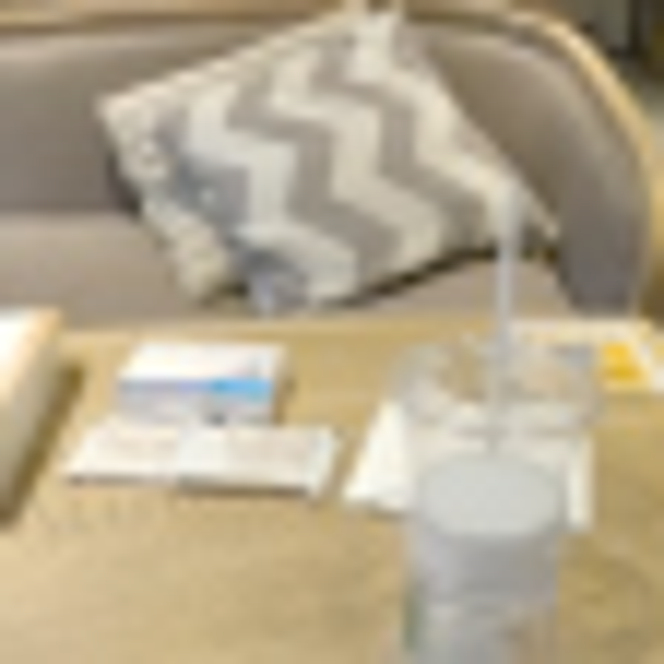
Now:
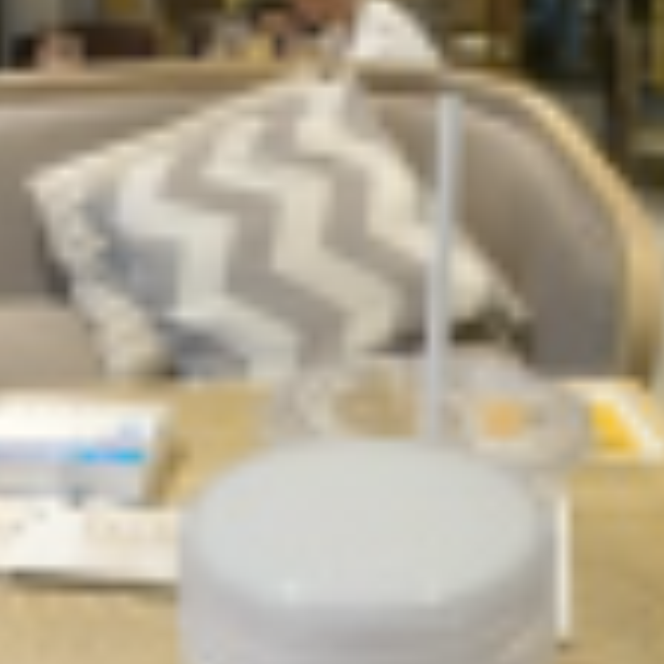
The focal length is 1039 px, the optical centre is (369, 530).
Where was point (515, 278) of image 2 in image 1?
[549, 200]
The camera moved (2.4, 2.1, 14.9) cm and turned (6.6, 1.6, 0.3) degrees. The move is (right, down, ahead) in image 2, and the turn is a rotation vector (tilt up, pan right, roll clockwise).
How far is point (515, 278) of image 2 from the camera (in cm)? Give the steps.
In image 1: (549, 200)
Lens distortion: too large to triangulate
Depth: about 125.3 cm
